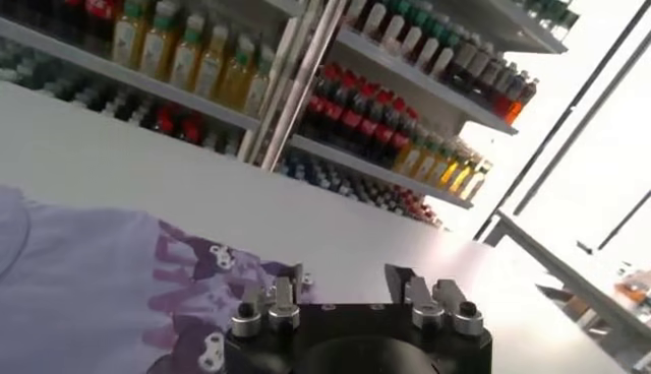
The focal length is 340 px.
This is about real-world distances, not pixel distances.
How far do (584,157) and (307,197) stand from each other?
8.239ft

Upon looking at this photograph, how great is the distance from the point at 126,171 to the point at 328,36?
66.4cm

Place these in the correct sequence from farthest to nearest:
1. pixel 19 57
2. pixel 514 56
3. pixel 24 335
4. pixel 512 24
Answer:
pixel 514 56
pixel 512 24
pixel 19 57
pixel 24 335

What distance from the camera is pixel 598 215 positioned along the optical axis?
2.25m

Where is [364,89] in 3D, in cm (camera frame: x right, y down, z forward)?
(12.2, -34.0, 113.6)

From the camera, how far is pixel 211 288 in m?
0.30

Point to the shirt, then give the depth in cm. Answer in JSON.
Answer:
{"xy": [93, 296], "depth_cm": 24.6}

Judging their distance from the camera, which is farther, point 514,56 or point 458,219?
point 458,219

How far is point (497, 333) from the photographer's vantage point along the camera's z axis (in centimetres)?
49.2

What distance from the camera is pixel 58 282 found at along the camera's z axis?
0.796ft

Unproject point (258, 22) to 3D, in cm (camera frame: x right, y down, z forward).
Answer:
(-25.2, -60.2, 119.6)

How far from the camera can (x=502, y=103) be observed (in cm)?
131.9

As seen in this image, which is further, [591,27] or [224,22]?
[591,27]

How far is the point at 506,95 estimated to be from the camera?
129.9cm

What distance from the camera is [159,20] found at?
2.848 ft

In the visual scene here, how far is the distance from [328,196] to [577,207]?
8.050ft

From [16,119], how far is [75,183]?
0.13 m

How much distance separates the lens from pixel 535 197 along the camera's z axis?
247.7 centimetres
